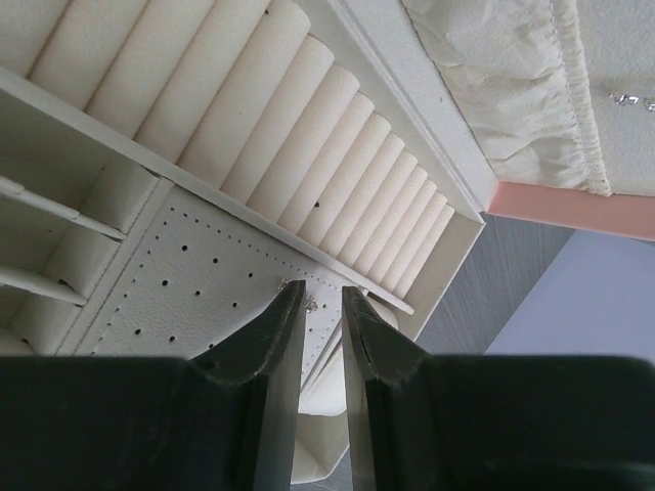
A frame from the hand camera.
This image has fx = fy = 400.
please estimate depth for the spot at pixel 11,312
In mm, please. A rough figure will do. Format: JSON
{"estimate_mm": 123}
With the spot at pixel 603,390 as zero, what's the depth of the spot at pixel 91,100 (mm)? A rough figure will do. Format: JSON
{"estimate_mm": 64}
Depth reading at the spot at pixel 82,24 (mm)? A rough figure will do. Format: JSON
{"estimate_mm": 88}
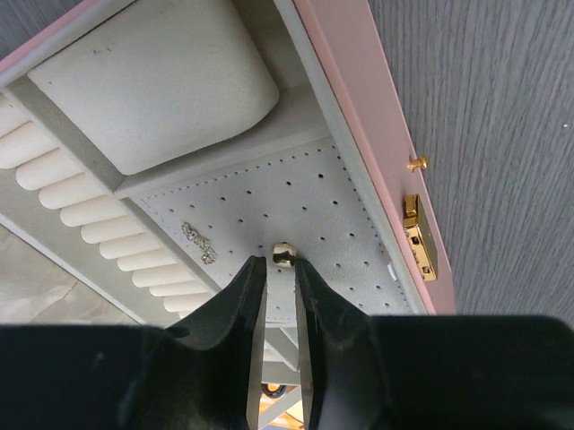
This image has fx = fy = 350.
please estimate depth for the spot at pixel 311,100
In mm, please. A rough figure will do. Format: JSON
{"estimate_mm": 103}
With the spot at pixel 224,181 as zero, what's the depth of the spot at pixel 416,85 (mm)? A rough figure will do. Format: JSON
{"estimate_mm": 35}
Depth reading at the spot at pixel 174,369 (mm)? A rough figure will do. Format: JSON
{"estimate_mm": 35}
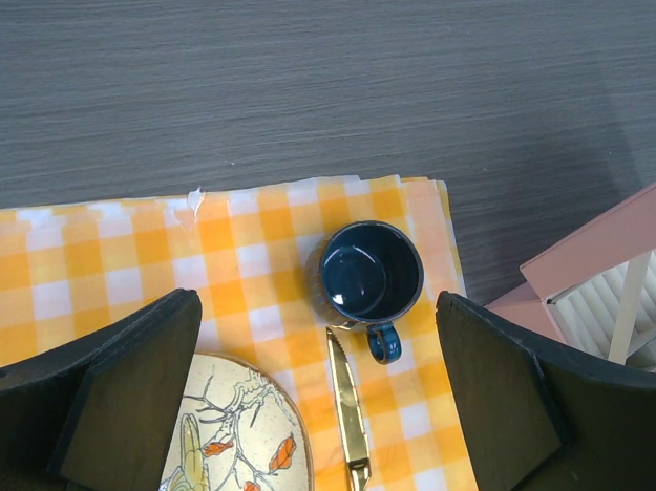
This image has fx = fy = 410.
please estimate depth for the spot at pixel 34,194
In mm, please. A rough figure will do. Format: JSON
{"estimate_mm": 314}
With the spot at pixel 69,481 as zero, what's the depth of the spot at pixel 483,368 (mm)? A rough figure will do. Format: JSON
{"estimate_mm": 34}
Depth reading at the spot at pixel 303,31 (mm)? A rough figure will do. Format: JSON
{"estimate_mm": 394}
